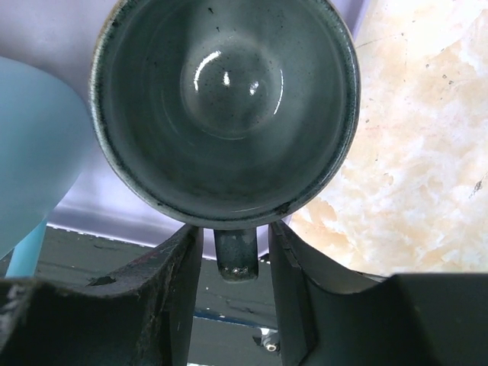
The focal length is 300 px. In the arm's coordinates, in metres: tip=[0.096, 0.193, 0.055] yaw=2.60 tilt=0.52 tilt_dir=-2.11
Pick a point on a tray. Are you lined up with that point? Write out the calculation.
Tray: at (46, 31)
Spot straight below the gripper: (236, 226)
Gap right in the image ~ -0.101 m
Gap up in the image ~ 0.092 m
Image right, in the arm's axes = (cos(yaw), sin(yaw)) = (cos(2.60), sin(2.60)) = (-0.857, 0.516)
Image up, in the arm's axes = (-sin(yaw), cos(yaw)) = (-0.516, -0.857)
Move = gap right * image right + gap up * image up = -0.101 * (-0.857, 0.516) + 0.092 * (-0.516, -0.857) = (0.039, -0.131) m
Goal = tip + move = (0.096, 0.193) + (0.039, -0.131) = (0.135, 0.062) m
Distance to move = sqrt(0.039**2 + (-0.131)**2) = 0.137 m
Lined up (within 0.02 m)? 0.137 >= 0.02, so no
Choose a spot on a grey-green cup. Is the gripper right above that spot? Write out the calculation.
Grey-green cup: at (225, 107)
Spot straight below the gripper: (236, 226)
Gap right in the image ~ -0.004 m
Gap up in the image ~ 0.057 m
Image right, in the arm's axes = (cos(yaw), sin(yaw)) = (cos(2.60), sin(2.60)) = (-0.857, 0.516)
Image up, in the arm's axes = (-sin(yaw), cos(yaw)) = (-0.516, -0.857)
Move = gap right * image right + gap up * image up = -0.004 * (-0.857, 0.516) + 0.057 * (-0.516, -0.857) = (-0.026, -0.051) m
Goal = tip + move = (0.096, 0.193) + (-0.026, -0.051) = (0.070, 0.142) m
Distance to move = sqrt((-0.026)**2 + (-0.051)**2) = 0.057 m
Lined up (within 0.02 m)? 0.057 >= 0.02, so no
